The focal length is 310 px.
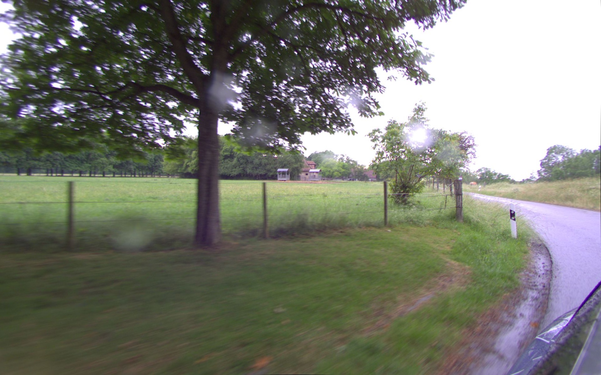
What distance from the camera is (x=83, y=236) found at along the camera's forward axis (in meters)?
6.79

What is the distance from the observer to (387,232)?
8006 mm

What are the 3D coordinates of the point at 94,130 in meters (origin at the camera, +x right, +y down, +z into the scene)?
(-5.81, -1.47, 8.94)

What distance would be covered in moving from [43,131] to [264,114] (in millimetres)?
5833

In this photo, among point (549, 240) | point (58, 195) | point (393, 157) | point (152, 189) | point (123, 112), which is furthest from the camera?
point (152, 189)

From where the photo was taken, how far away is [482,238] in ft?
26.2

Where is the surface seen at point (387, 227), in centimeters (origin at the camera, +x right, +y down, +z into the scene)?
(247, 114, 844)

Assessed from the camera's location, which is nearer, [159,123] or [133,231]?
[133,231]

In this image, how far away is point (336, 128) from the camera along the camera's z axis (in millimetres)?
9391

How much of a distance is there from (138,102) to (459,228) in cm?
966

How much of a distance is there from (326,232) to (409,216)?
2837mm

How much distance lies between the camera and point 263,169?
78.2m

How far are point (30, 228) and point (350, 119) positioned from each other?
27.3 feet

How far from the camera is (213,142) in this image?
21.5 ft

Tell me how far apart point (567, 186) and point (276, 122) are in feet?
84.7

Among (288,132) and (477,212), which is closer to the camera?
(288,132)

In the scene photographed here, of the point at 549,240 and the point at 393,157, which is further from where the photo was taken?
the point at 393,157

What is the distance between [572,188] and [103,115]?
2868 cm

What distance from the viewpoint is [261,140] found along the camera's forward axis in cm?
993

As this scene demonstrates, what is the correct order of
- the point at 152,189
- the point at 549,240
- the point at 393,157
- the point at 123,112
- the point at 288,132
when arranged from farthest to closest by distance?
the point at 152,189 > the point at 393,157 > the point at 123,112 > the point at 549,240 > the point at 288,132

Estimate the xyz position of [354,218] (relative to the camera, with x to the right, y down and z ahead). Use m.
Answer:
(1.70, 0.97, 9.02)

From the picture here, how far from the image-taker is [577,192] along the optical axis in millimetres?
20898

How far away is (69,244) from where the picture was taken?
6.29 meters
